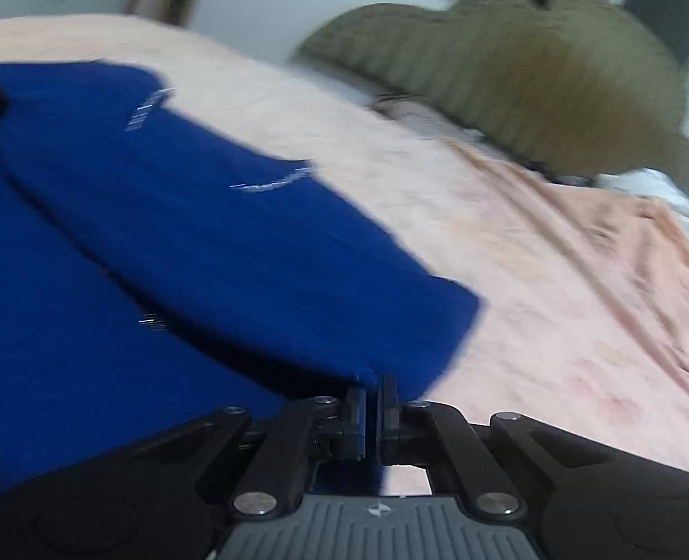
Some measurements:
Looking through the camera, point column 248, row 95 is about 46.9 centimeters away.
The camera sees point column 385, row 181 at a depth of 41.1 centimeters.
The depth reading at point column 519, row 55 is 121.9 centimeters.
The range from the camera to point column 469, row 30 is 119.8 centimeters.
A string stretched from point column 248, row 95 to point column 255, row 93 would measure 2.3 centimeters.
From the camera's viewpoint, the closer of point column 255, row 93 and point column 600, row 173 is point column 255, row 93.
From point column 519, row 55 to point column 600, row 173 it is 59.0 centimeters.
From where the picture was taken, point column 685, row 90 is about 116.2 centimeters away.
